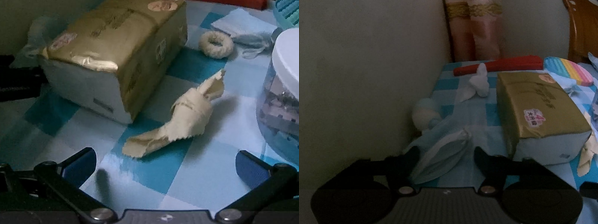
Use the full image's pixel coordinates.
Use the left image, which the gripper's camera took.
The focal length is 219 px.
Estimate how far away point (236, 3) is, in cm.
33.8
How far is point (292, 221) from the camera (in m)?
0.051
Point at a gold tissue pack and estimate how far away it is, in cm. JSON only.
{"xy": [116, 52], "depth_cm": 15.1}
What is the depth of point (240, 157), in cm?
13.3
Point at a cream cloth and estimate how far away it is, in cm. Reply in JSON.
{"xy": [180, 116], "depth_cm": 15.8}
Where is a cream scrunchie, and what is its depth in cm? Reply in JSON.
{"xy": [216, 44], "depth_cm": 25.1}
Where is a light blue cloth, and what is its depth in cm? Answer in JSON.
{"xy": [244, 23], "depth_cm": 24.1}
